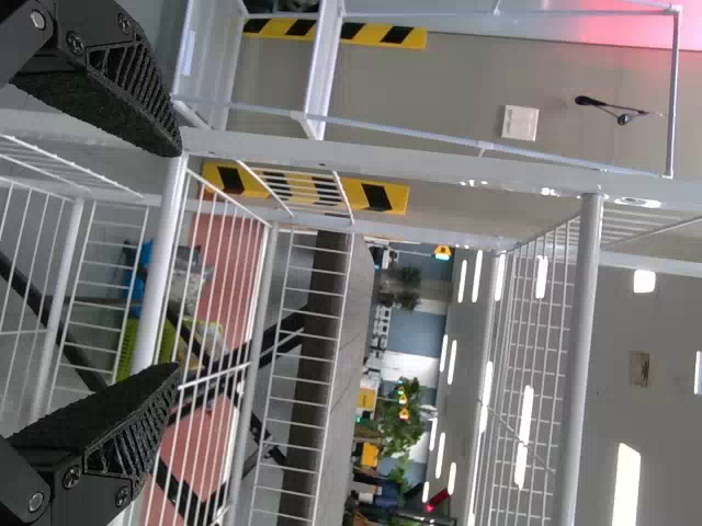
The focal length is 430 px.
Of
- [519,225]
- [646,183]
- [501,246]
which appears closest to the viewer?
[646,183]

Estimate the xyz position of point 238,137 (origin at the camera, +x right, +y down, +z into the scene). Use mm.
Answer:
(-74, -80, 285)

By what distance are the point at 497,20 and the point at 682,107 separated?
713 millimetres

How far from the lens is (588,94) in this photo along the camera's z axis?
1521mm

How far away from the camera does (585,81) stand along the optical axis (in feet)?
5.019

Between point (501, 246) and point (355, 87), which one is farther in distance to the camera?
point (355, 87)

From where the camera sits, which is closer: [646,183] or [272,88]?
[646,183]

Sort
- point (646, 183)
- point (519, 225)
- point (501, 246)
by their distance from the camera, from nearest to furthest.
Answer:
point (646, 183)
point (501, 246)
point (519, 225)

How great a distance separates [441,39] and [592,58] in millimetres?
547

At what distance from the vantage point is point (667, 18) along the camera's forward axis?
153.5cm

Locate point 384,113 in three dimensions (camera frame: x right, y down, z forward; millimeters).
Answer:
(128, -543, 1607)

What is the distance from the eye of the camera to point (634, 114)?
148.8cm

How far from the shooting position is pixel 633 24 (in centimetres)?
154.6

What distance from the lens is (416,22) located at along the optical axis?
162.4 cm

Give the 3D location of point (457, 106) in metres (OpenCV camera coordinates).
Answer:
(0.395, -0.557, 1.574)

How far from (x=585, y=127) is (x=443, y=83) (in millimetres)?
524

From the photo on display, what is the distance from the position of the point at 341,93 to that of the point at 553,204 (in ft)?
2.861

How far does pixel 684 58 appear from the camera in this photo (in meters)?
1.501

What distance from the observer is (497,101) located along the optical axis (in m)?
1.558

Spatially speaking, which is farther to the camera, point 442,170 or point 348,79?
point 348,79

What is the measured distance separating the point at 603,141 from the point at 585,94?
185 millimetres

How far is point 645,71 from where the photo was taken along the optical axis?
151.0 cm

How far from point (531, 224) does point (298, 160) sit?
138.1 centimetres
